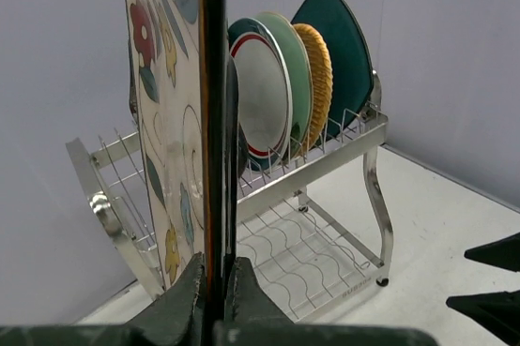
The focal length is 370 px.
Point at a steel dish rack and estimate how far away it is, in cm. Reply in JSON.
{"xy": [311, 262], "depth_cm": 79.1}
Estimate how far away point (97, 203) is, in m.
0.410
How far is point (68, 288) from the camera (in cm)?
77.2
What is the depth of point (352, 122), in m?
0.485
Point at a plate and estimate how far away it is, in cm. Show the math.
Location: (265, 87)
Edges: (253, 18), (273, 165)
Span in the image = sqrt((273 - 253)^2 + (165 - 18)^2) = 148 px
Real span ≈ 17.7 cm
Distance from the camera = focal length * real span / span in the image = 370 * 17.7 / 148 = 44.2 cm
